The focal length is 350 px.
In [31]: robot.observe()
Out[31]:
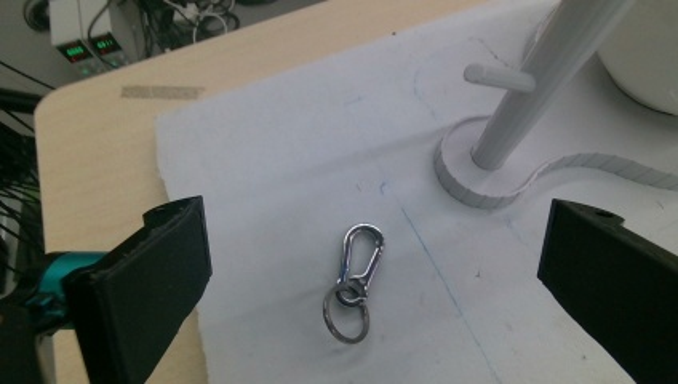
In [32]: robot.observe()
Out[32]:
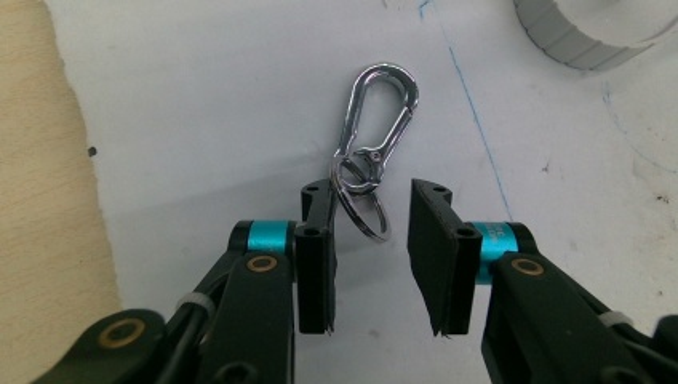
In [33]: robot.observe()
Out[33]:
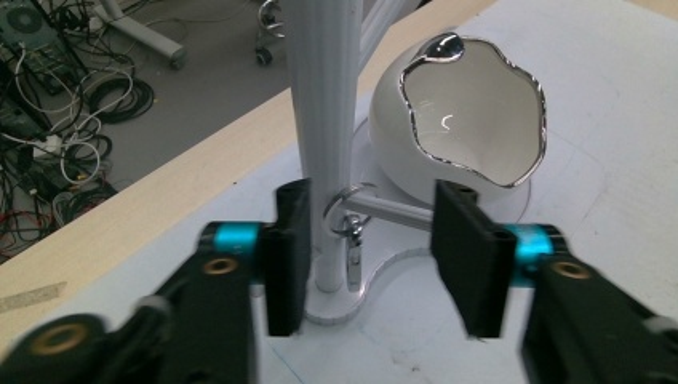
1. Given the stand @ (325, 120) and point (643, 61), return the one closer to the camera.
the stand @ (325, 120)
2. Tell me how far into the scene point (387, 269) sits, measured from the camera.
~27.5 cm
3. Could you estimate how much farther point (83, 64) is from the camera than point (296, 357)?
~115.0 cm
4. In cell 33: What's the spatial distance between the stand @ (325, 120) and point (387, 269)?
~19.1 cm
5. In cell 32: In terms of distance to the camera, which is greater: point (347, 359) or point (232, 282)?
point (347, 359)
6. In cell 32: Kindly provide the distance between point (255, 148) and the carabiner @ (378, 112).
~4.4 cm
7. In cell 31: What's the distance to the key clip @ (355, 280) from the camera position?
~19.1 cm
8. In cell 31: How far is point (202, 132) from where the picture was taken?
~23.8 cm
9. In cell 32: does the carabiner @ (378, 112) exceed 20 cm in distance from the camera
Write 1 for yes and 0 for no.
0
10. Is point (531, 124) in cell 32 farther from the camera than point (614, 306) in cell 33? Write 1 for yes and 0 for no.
1
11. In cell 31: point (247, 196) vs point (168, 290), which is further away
point (247, 196)
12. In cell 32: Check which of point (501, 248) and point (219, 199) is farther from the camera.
point (219, 199)
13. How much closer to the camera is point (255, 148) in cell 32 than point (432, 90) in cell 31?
13.1 cm
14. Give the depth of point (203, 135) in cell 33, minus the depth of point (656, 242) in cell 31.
103.6 cm
